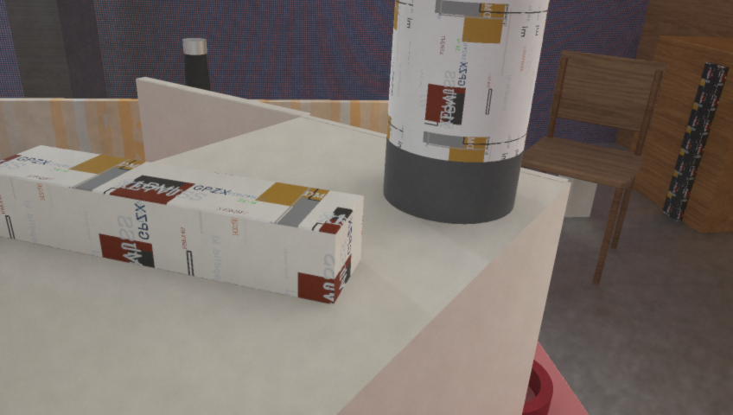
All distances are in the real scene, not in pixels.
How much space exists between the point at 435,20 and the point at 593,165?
218.2 cm

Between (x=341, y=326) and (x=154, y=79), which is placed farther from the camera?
(x=154, y=79)

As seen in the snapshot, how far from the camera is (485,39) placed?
0.982ft

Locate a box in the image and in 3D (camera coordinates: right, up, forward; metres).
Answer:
[184,220], at (-0.085, -0.006, 0.265)

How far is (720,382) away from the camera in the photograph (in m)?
1.829

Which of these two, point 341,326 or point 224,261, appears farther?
point 224,261

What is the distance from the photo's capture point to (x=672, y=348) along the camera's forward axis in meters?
1.977

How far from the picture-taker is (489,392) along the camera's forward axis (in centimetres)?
38.5

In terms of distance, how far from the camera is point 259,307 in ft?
0.842

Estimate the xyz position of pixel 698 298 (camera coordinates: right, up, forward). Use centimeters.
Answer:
(133.4, -36.6, 228.1)

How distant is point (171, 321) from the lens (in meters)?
0.244

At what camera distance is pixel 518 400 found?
1.569 feet

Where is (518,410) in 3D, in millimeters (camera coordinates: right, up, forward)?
(131, -175, 490)

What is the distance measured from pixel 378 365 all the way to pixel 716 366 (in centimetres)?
209.6

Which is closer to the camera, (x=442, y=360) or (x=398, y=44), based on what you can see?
(x=442, y=360)

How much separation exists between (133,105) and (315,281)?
1.011 m

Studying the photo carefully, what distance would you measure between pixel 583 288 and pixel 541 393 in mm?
1885

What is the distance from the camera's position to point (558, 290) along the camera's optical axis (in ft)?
7.514
